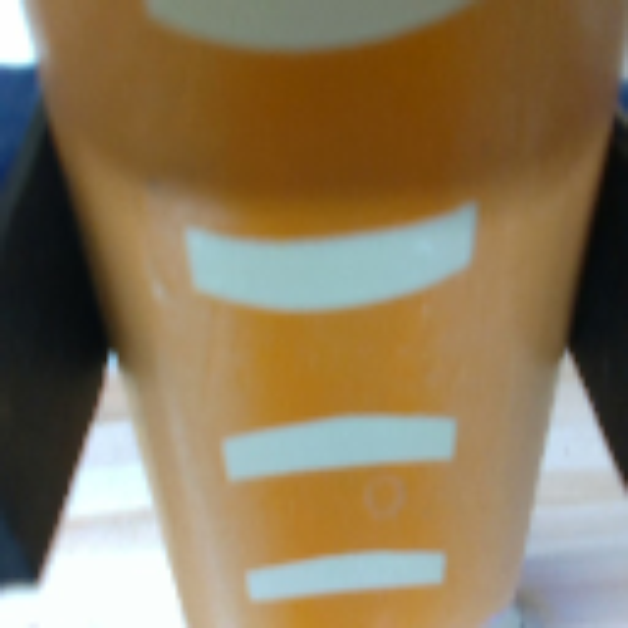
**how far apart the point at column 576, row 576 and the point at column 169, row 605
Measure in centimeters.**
36.7 cm

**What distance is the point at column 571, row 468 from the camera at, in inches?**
18.5 in

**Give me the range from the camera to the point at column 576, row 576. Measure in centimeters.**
54.6 cm

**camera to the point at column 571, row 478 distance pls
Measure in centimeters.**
47.6 cm

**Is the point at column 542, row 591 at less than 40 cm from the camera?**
no

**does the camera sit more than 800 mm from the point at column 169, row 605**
no

